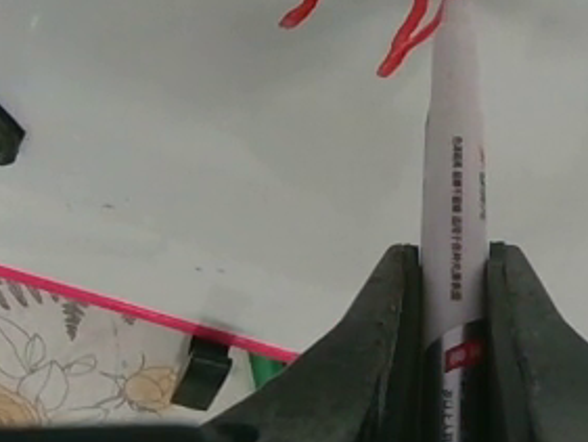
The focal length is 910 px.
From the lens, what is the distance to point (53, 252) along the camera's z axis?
28.7 cm

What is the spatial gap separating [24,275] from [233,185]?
9.4cm

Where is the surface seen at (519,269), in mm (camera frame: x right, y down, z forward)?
(32, 7, 127)

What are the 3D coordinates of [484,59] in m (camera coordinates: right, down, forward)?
(0.041, -0.034, 0.189)

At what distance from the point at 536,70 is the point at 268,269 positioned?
112mm

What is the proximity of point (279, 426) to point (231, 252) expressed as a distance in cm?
19.1

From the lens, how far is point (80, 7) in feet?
0.663

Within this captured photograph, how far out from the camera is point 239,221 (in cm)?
25.5

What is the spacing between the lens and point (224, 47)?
20.3cm

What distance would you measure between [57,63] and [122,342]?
0.449 ft

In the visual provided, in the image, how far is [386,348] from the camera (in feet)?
0.324

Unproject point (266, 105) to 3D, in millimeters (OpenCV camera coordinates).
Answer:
(-6, -27, 215)

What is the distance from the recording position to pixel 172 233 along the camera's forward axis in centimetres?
26.6

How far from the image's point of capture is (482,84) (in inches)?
7.63

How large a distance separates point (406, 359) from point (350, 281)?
17.1cm

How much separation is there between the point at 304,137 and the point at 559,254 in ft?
0.250

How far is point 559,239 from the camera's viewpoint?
23.2 cm

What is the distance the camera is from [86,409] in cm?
33.5
